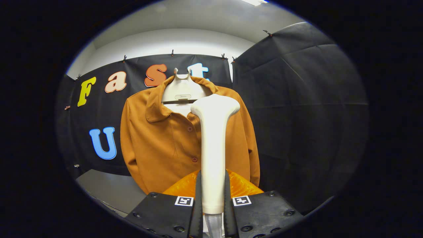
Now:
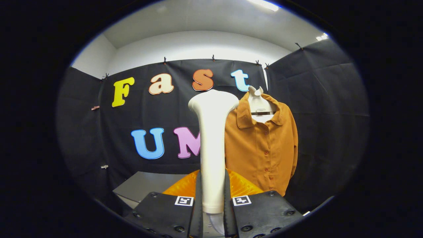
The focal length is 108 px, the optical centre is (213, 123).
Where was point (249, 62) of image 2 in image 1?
[213, 56]
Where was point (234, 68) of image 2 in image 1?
[193, 62]
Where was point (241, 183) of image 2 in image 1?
on the gripper
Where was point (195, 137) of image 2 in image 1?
hidden
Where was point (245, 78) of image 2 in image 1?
[204, 72]
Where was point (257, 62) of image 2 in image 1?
[222, 56]
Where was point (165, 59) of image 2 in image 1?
[125, 57]
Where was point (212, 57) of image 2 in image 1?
[172, 52]
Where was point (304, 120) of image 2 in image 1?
[272, 115]
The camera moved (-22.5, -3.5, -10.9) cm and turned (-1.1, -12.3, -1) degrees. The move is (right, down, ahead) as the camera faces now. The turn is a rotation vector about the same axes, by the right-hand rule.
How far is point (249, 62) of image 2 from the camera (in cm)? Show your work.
Same point in image 1: (213, 56)
Lens distortion: too large to triangulate
Depth by eye ≈ 110.8 cm
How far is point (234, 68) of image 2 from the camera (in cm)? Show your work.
Same point in image 1: (193, 62)
Lens distortion: too large to triangulate
Depth by eye ≈ 104.8 cm
